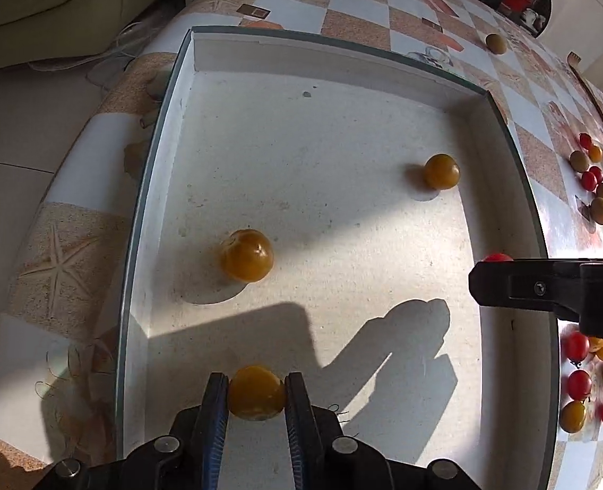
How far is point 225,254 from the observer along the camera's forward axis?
5.04 inches

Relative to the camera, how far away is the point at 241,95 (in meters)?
0.186

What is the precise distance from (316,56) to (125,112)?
0.123 metres

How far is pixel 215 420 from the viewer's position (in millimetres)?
82

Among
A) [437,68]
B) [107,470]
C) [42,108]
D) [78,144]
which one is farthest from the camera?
[42,108]

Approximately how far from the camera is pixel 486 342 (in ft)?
0.518

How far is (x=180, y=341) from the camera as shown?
0.421 feet

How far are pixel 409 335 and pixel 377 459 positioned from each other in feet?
0.295

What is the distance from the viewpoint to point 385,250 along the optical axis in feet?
0.533

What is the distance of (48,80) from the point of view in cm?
86.6

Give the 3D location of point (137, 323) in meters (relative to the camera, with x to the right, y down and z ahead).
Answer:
(-0.063, 0.029, 0.113)

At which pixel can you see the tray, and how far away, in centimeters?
(514, 159), 17.6 centimeters

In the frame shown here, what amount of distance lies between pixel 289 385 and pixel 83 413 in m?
0.097

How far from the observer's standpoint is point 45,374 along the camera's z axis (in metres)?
0.110

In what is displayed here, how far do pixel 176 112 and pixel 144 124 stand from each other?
0.023m

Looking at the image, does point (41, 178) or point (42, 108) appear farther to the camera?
point (42, 108)

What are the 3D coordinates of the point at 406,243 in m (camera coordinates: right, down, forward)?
(0.055, -0.002, 0.167)

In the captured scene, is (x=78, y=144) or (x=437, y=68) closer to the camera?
(x=78, y=144)

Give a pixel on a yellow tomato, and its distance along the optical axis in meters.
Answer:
(256,392), 0.105 meters
